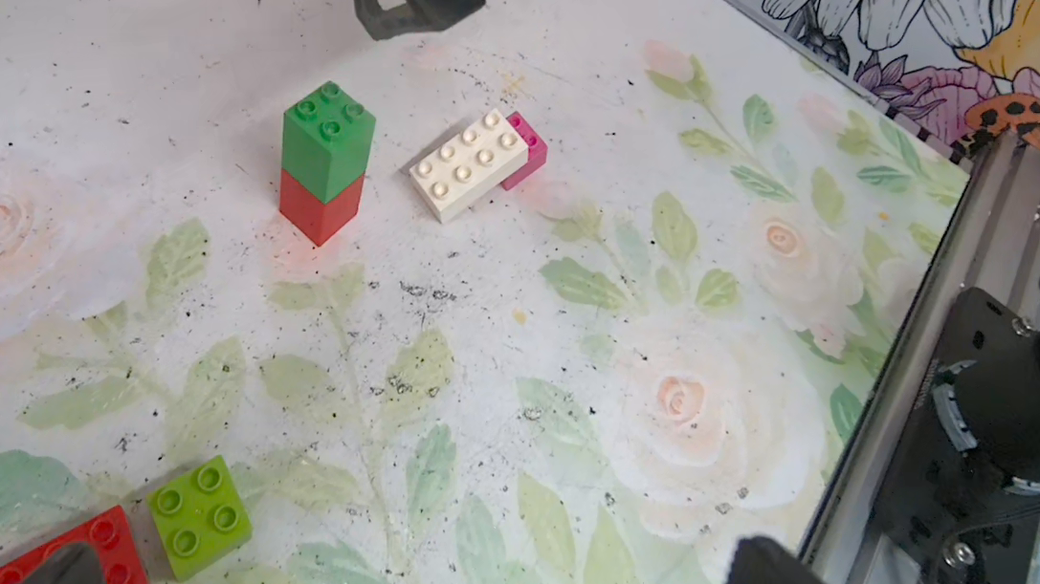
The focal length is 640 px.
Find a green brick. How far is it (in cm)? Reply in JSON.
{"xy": [198, 511], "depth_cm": 25.0}
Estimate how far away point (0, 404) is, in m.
0.276
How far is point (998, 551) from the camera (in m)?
0.319
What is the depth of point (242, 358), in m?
0.307
